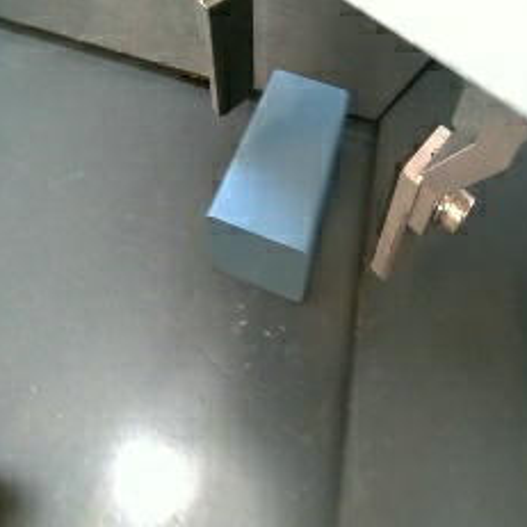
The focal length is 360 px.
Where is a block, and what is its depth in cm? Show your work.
Location: (265, 213)
Edges: (229, 170), (326, 196)
Size in the image = √((326 − 229)² + (196 − 170)²) = 100 px
Real size ≈ 4.9 cm
Depth = focal length × real size ÷ size in the image = 360 × 4.9 ÷ 100 = 17.6 cm
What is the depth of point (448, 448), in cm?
11.4
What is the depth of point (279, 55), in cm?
24.7
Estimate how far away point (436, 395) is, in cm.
12.4
